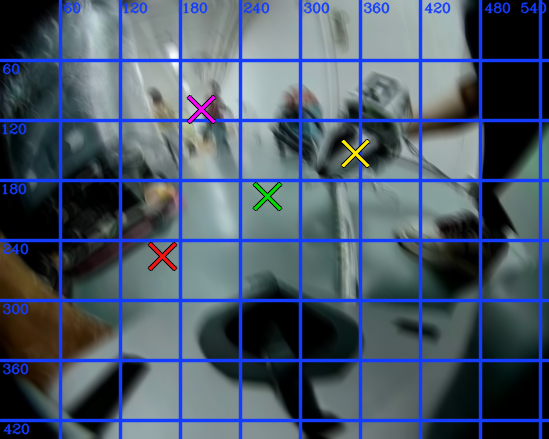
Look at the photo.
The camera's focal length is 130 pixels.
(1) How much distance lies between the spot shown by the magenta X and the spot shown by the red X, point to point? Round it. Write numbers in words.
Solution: six hundred fifty-seven centimetres
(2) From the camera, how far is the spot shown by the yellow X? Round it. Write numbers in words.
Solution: sixteen centimetres
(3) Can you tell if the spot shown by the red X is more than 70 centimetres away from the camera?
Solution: no
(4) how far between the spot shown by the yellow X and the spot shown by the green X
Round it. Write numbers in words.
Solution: thirty-four centimetres
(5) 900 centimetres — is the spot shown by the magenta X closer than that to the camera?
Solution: yes
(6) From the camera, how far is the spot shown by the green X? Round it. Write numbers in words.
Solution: forty-seven centimetres
